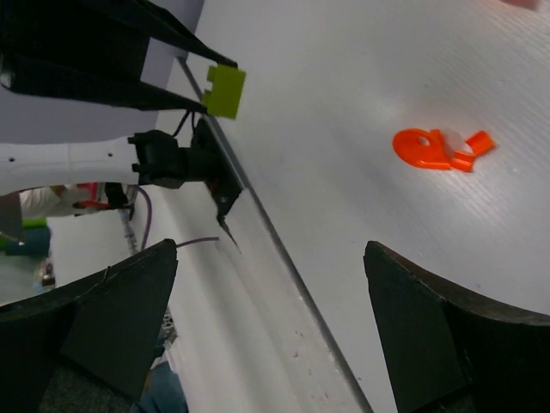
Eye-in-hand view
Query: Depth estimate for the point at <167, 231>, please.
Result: 88.3 cm
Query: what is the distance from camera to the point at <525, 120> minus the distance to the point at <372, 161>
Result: -11.1 cm
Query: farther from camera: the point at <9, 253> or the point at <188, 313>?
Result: the point at <9, 253>
